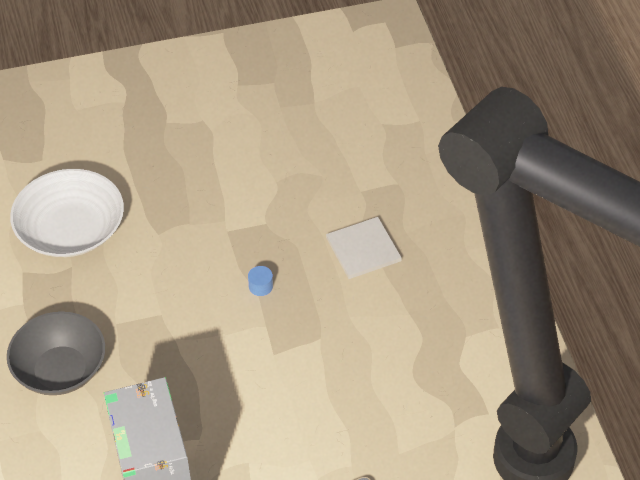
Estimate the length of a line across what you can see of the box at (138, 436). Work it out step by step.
Physical span ≈ 6.5 cm
Opposite edges: (115, 442), (179, 428)
Span in the image = √((179 − 115)² + (442 − 428)²) = 66 px
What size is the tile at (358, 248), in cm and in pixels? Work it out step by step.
Physical span ≈ 6.9 cm
Opposite edges: (337, 256), (389, 238)
Span in the image = √((389 − 337)² + (256 − 238)²) = 55 px
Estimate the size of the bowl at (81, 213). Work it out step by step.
Physical span ≈ 13.7 cm
Opposite edges: (11, 213), (122, 213)
Span in the image = 122 − 11 = 111 px
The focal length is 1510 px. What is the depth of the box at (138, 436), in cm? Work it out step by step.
Depth = focal length × physical span ÷ span in the image = 1510 × 6.5 ÷ 66 = 148.7 cm
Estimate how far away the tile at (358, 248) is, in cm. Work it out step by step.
Depth = focal length × physical span ÷ span in the image = 1510 × 6.9 ÷ 55 = 189.4 cm
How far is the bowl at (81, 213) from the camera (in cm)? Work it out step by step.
Depth = focal length × physical span ÷ span in the image = 1510 × 13.7 ÷ 111 = 186.4 cm
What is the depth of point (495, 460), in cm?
166.0
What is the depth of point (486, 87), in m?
2.960
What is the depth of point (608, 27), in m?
3.061
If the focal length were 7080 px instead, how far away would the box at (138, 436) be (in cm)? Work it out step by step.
Depth = focal length × physical span ÷ span in the image = 7080 × 6.5 ÷ 66 = 697.3 cm
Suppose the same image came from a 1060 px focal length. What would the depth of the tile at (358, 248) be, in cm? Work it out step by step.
Depth = focal length × physical span ÷ span in the image = 1060 × 6.9 ÷ 55 = 133.0 cm
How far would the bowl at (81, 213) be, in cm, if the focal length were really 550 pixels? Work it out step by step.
Depth = focal length × physical span ÷ span in the image = 550 × 13.7 ÷ 111 = 67.9 cm
